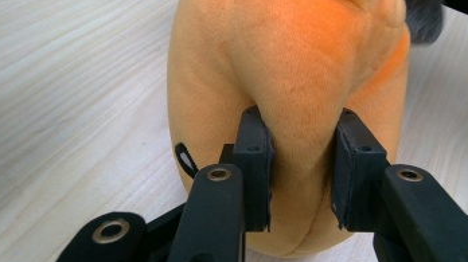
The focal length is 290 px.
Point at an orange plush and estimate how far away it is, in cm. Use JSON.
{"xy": [289, 40], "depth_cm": 8.5}
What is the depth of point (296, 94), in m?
0.085
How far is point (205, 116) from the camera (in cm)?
11.4
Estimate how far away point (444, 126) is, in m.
0.218
